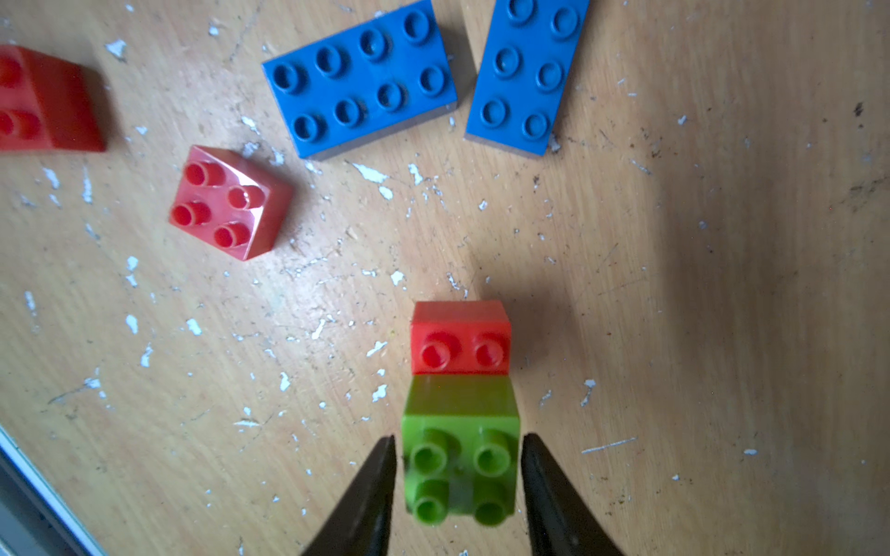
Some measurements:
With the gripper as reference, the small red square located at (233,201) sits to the left.
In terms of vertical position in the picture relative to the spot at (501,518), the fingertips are further up.
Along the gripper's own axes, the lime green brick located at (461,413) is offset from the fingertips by 0.3 cm right, 2.2 cm up and 0.6 cm back.
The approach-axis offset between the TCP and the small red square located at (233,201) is 5.4 cm.
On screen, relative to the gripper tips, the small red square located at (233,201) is higher.
